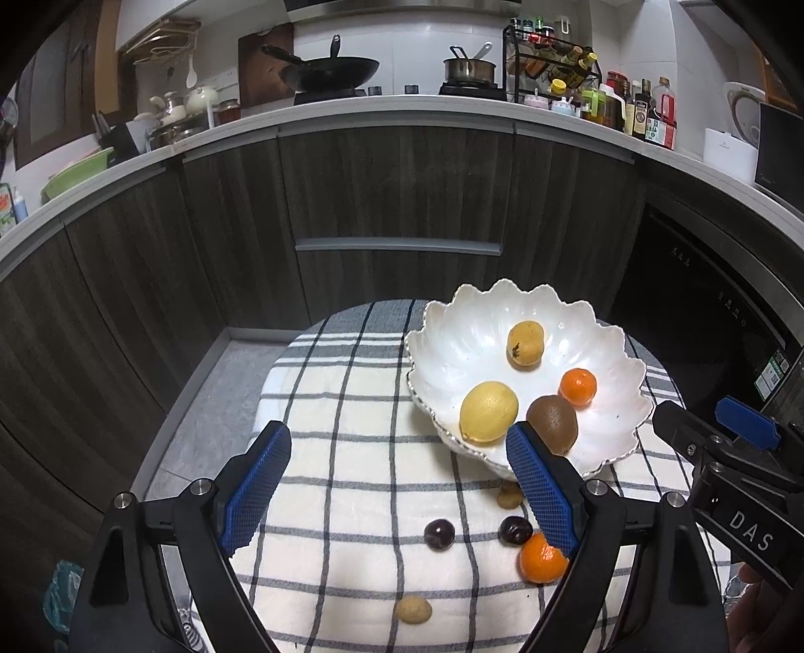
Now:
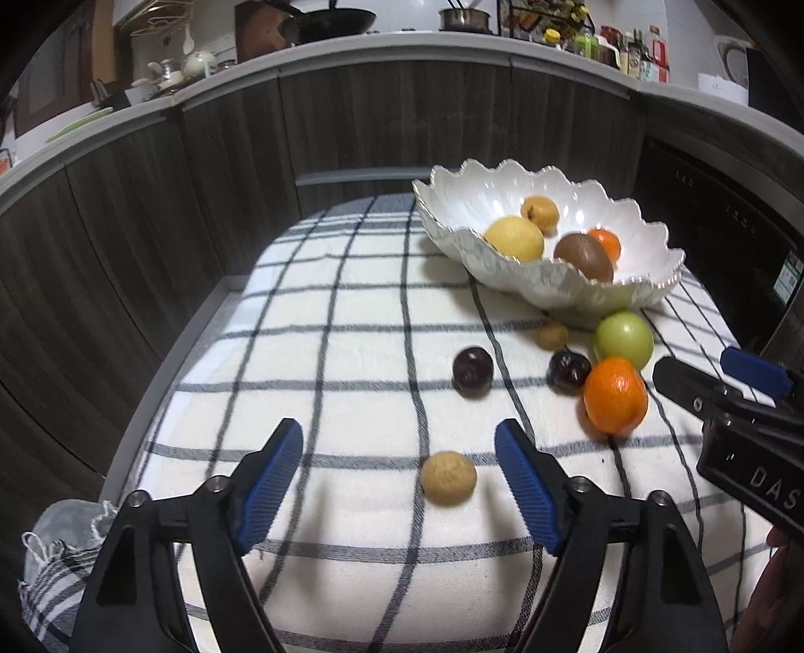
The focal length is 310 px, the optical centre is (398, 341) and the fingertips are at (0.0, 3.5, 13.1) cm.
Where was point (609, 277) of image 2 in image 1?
[572, 439]
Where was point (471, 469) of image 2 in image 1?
[427, 609]
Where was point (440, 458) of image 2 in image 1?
[408, 604]
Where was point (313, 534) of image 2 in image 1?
[327, 635]
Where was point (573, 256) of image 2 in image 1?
[540, 423]
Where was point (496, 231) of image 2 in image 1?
[471, 405]
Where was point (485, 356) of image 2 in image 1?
[448, 527]
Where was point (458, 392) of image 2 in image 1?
[428, 546]
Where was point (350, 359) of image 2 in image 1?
[349, 515]
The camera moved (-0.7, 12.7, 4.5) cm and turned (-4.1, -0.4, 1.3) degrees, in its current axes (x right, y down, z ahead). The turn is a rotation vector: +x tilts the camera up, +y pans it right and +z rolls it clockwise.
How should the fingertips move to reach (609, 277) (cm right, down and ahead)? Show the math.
Match in image 1: (572, 439)
Lens distortion: too large to triangulate
Depth by eye ≈ 21.3 cm
Right of the camera ≈ 17.8 cm
Down from the camera ≈ -5.4 cm
From the fingertips = (right, down, depth) - fingertips = (17.8, -5.4, 21.3) - (0.0, 3.5, 13.1) = (17.8, -8.9, 8.2) cm
Between the fingers? no
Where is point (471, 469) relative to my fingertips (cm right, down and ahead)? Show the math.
Match in image 1: (427, 609)
Lens distortion: too large to triangulate
Depth by eye ≈ 13.3 cm
Right of the camera ≈ 3.4 cm
Down from the camera ≈ 6.0 cm
From the fingertips = (right, down, depth) - fingertips = (3.4, 6.0, 13.3) - (0.0, 3.5, 13.1) = (3.4, 2.5, 0.2) cm
Between the fingers? no
